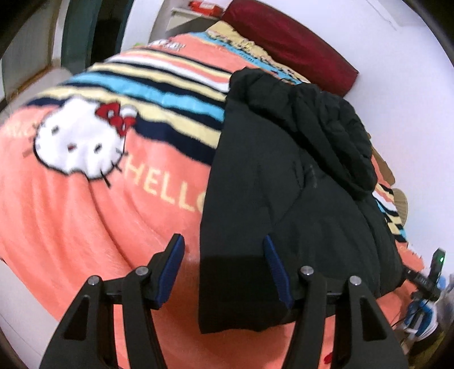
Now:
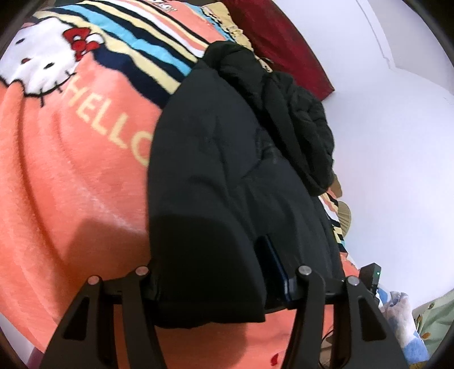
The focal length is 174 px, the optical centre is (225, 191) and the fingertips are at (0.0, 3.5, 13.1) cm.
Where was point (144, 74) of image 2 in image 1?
[187, 137]
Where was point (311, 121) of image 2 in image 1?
[344, 131]
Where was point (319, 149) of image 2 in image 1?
[356, 156]
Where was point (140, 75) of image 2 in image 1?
[184, 140]
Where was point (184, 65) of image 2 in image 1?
[216, 109]
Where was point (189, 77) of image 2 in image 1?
[225, 123]
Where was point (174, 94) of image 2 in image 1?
[217, 147]
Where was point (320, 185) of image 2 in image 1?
[364, 189]
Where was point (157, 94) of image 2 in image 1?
[204, 153]
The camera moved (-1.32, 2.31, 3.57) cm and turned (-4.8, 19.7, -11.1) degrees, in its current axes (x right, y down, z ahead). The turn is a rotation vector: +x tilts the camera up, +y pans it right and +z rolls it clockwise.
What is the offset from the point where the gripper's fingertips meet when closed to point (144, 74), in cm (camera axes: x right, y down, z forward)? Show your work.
Match in image 1: (187, 137)
Lens distortion: too large to triangulate
Depth ≈ 13.4 cm
Right of the camera ≈ -8.2 cm
Down from the camera ≈ -11.9 cm
From the fingertips = (right, down, depth) - fingertips = (-8.2, -11.9, 13.4) - (0.0, 3.5, 13.1) = (-8.2, -15.4, 0.3) cm
Between the fingers? no
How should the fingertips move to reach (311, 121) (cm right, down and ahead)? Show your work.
Match in image 1: (344, 131)
Lens distortion: too large to triangulate
Depth ≈ 24.9 cm
Right of the camera ≈ 14.5 cm
Down from the camera ≈ -11.7 cm
From the fingertips = (right, down, depth) - fingertips = (14.5, -11.7, 24.9) - (0.0, 3.5, 13.1) = (14.5, -15.2, 11.8) cm
Between the fingers? no
